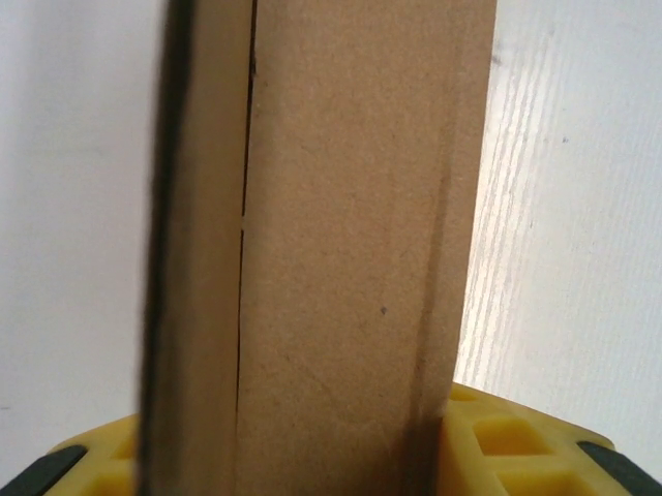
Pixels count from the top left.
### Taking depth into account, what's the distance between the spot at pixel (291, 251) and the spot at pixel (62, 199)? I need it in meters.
0.14

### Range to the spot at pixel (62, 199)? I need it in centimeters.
16

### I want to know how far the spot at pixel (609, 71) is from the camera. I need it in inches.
7

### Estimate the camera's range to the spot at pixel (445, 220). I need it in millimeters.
73

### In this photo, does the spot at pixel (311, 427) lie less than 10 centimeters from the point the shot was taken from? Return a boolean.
true

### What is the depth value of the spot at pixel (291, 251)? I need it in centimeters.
7

